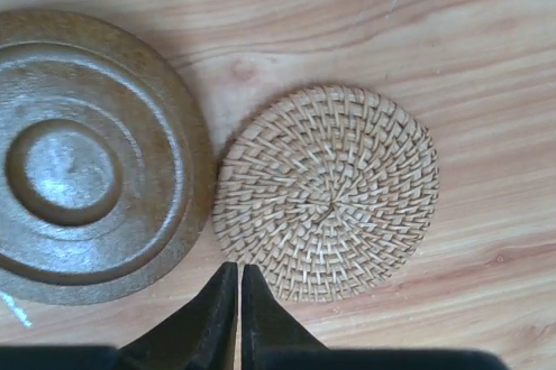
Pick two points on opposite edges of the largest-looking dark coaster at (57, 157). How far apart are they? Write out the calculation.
Real size ≈ 10.8 cm
Edge pixels: (58, 11), (58, 303)
Size in the image = 303 - 11 = 292 px
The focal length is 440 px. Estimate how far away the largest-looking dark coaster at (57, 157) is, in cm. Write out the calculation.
Distance from the camera = focal length * real size / size in the image = 440 * 10.8 / 292 = 16.3 cm
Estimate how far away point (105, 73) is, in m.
0.146
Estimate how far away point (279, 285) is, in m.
0.202
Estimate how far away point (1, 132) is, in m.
0.149
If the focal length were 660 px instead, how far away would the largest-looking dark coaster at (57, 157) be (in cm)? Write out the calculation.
Distance from the camera = focal length * real size / size in the image = 660 * 10.8 / 292 = 24.4 cm
